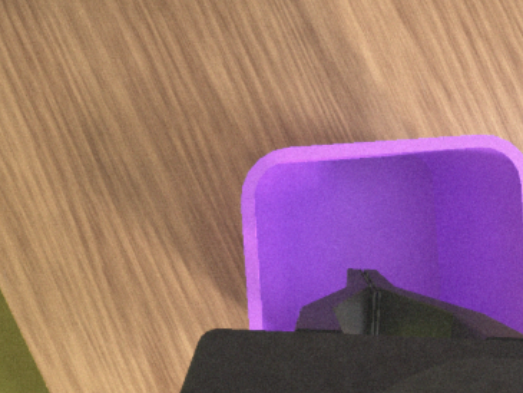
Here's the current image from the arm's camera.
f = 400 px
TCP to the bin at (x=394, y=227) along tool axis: 99 millimetres
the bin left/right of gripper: right
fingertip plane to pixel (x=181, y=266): 94 millimetres
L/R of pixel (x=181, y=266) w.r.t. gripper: left
